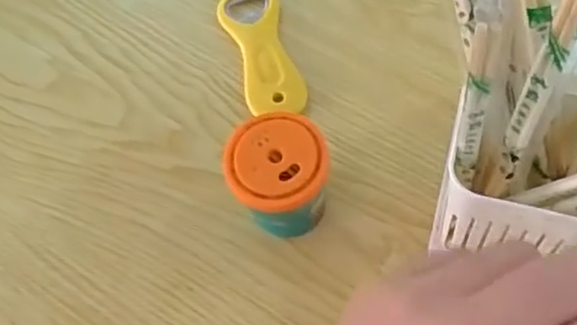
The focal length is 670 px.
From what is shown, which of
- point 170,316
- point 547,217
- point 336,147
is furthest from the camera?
point 336,147

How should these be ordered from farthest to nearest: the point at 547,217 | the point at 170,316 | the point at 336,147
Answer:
1. the point at 336,147
2. the point at 170,316
3. the point at 547,217

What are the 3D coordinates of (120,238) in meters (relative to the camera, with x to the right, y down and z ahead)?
(-0.109, 0.049, 0.439)

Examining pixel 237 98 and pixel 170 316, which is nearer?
pixel 170 316

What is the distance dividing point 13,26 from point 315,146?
0.978 ft

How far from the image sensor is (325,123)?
46.5 cm

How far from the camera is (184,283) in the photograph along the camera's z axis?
42.4 cm

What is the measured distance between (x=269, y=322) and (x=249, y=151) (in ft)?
0.340

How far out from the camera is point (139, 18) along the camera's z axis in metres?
0.523

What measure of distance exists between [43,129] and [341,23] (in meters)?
0.232

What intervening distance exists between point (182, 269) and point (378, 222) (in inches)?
5.04

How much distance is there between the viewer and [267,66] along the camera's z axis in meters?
0.482

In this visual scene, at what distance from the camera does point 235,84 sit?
1.587ft

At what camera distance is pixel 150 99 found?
0.488m

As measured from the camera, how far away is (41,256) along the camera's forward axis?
44.2cm

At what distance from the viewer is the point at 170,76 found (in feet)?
1.625

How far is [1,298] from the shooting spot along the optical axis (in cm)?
43.3

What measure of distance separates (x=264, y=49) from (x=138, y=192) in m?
0.138

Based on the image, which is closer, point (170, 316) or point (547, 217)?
point (547, 217)

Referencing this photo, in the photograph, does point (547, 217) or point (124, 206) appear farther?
point (124, 206)

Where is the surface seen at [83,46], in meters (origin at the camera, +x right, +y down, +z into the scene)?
(-0.158, -0.090, 0.513)

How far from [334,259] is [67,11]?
29.8 centimetres

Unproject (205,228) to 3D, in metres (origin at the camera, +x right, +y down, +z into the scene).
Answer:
(-0.054, 0.042, 0.440)
